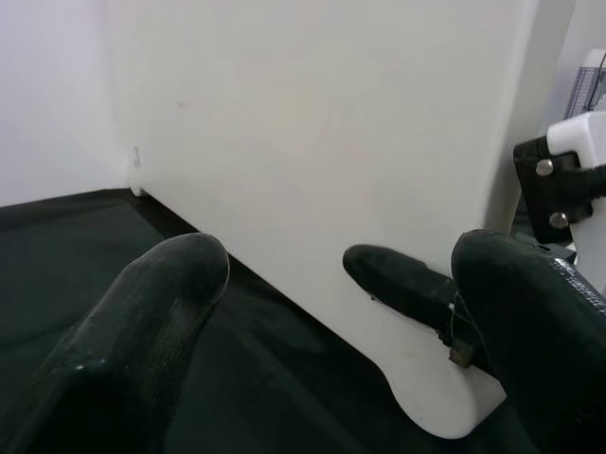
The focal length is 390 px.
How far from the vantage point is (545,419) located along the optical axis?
6.7 centimetres

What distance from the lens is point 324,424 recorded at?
0.22 m

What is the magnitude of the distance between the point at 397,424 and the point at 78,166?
453mm

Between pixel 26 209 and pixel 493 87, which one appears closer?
pixel 493 87

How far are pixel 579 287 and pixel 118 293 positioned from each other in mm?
81

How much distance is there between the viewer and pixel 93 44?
43.1 centimetres

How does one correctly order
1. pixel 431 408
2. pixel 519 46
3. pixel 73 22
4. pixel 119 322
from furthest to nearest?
1. pixel 73 22
2. pixel 431 408
3. pixel 519 46
4. pixel 119 322

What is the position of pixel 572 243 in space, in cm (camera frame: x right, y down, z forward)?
(10.8, 0.7, 15.6)

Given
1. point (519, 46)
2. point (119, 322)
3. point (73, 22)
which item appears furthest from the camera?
point (73, 22)

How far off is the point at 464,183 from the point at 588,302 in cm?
11.0

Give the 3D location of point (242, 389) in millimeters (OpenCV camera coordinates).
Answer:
(-40, 102, 241)

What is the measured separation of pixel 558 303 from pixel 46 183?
1.735 ft

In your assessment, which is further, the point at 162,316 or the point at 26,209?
the point at 26,209

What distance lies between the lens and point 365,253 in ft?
0.69

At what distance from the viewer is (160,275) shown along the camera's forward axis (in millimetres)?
73

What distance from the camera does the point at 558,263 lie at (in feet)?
0.24

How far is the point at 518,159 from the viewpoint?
6.07 inches

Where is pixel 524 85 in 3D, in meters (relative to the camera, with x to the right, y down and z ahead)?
(0.084, -0.055, 0.148)

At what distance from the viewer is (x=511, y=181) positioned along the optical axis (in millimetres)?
166

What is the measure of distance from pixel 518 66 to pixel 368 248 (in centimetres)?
10.9

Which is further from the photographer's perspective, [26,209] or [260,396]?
[26,209]

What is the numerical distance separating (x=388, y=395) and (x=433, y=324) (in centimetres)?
8.9

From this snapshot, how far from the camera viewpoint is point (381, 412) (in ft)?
0.76
